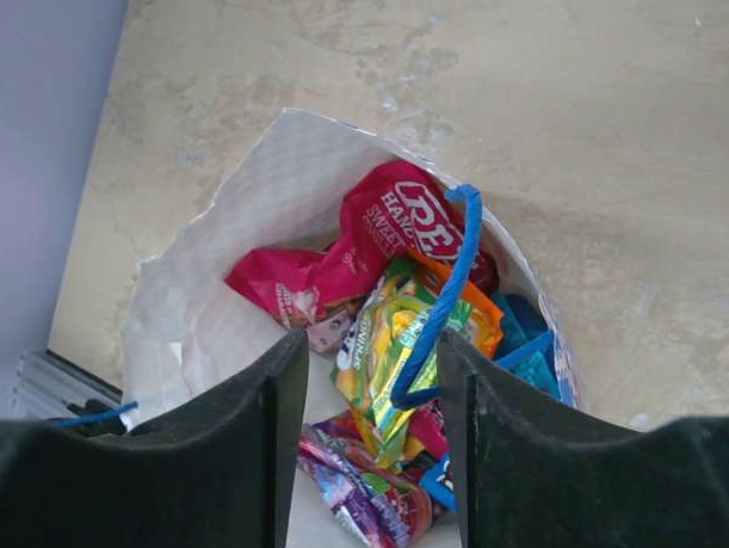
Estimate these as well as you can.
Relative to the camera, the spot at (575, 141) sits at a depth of 44.3 centimetres.
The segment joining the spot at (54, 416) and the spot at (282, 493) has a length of 83.6 centimetres.
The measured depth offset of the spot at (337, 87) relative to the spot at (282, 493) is 47.1 centimetres.
